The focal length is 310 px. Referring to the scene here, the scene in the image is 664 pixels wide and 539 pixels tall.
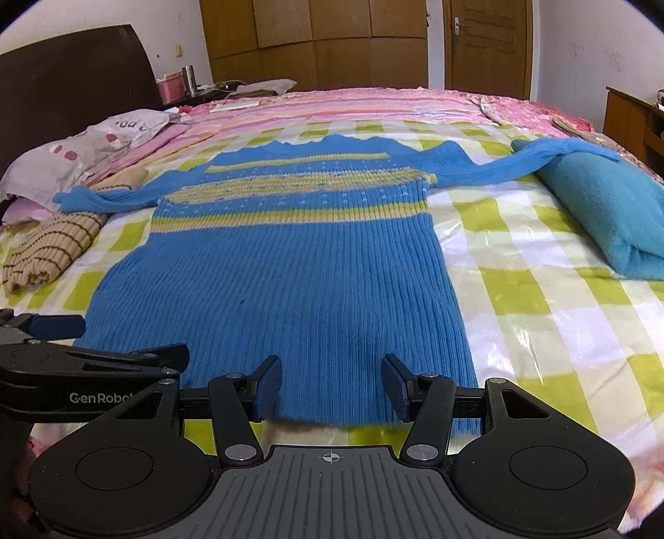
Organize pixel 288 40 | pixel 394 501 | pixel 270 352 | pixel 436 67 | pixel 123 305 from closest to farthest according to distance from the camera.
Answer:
pixel 394 501 → pixel 270 352 → pixel 123 305 → pixel 288 40 → pixel 436 67

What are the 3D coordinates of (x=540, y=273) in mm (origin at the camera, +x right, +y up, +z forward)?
(194, 12, 243)

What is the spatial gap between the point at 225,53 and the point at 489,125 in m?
2.25

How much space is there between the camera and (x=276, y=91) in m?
1.32

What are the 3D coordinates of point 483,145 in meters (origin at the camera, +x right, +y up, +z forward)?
(0.270, 0.252, 0.466)

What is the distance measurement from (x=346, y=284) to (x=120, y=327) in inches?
8.04

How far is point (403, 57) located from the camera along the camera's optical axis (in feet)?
5.93

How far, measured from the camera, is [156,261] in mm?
297

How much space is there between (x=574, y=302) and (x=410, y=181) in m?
0.22

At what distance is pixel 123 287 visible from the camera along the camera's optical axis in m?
0.27

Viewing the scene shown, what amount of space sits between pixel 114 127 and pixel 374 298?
1.00 m

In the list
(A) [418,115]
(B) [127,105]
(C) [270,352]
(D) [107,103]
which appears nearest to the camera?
(C) [270,352]

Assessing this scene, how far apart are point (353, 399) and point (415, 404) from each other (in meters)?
0.09

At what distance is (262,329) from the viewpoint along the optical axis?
218mm

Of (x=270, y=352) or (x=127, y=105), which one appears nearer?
(x=270, y=352)

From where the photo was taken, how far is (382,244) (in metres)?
0.28

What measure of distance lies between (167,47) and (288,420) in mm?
2258

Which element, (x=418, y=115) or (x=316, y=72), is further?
(x=316, y=72)

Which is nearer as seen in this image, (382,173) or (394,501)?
(394,501)

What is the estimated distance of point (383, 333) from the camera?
0.671 ft

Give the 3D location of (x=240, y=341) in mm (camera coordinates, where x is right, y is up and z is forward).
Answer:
(-66, -39, 212)

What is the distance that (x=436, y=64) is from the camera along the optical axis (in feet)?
6.75

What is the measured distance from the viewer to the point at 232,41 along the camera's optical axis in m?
1.75
